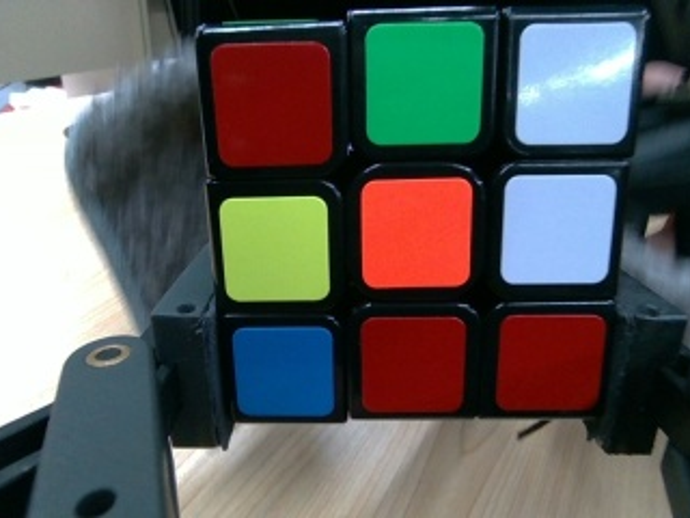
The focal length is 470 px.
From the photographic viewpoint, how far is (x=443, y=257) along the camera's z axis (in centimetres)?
7.4

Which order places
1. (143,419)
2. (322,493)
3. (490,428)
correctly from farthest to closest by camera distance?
(490,428), (322,493), (143,419)

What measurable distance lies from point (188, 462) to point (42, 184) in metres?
0.250

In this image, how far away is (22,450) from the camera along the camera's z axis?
6.6 centimetres

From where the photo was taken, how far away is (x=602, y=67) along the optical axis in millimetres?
65

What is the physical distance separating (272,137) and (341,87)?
12mm

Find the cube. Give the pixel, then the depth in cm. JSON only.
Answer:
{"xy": [417, 216], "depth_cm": 7.2}

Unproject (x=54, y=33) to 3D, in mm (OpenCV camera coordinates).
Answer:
(-897, -697, 1435)

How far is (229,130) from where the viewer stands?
7.0cm

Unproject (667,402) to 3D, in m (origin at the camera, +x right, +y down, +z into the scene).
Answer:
(0.050, 0.022, 0.072)

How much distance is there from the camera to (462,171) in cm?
7.0

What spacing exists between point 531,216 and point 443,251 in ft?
0.047

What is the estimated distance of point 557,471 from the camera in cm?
19.1

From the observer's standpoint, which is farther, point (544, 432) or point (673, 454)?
point (544, 432)

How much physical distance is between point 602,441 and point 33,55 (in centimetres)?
178.3

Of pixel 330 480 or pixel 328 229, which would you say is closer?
pixel 328 229

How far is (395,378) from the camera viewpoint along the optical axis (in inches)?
3.09

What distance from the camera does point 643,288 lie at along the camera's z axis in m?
0.083
